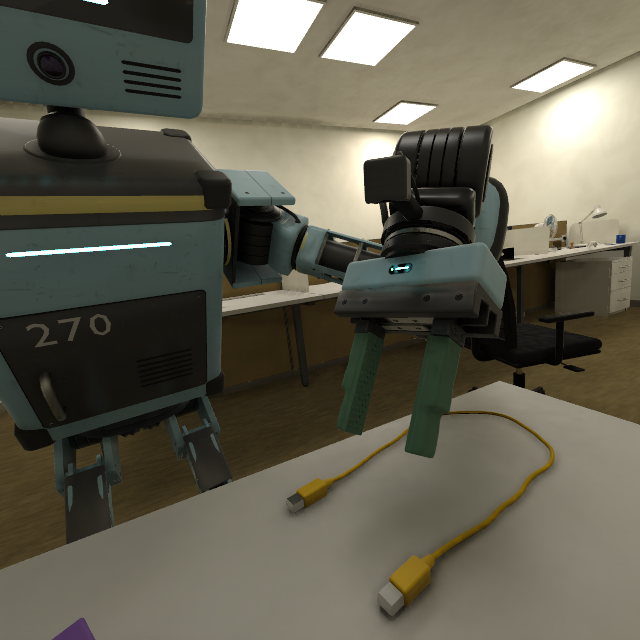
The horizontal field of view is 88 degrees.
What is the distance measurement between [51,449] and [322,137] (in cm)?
442.5

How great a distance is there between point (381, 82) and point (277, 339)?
2955 mm

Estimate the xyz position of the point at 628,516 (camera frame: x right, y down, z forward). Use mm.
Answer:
(250, 159, 269)

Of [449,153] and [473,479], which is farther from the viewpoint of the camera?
[473,479]

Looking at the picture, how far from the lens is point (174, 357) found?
58.8cm

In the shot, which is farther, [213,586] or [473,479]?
[473,479]

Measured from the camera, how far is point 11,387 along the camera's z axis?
47.3cm

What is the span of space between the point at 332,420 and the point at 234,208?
1.70 m

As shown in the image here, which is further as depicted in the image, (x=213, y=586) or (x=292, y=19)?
(x=292, y=19)

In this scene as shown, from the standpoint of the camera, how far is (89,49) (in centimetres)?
34.7

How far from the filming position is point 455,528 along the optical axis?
0.906 ft

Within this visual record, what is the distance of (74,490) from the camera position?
60.5 centimetres

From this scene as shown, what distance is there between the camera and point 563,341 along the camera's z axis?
4.619 feet

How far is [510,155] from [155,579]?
6.01 metres

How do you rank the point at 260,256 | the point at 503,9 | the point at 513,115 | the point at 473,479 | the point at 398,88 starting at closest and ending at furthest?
the point at 473,479
the point at 260,256
the point at 503,9
the point at 398,88
the point at 513,115

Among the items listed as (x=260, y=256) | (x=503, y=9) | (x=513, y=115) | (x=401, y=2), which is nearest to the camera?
(x=260, y=256)

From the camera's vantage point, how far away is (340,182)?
4696mm

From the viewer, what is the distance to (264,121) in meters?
4.15

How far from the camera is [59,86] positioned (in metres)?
0.36

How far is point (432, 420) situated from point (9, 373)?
0.56 meters

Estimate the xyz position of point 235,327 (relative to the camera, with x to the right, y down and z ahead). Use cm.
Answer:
(-65.4, 5.8, 257.1)

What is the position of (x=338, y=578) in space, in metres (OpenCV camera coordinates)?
(0.014, 0.191, 0.245)

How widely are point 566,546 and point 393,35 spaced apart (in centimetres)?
353.1
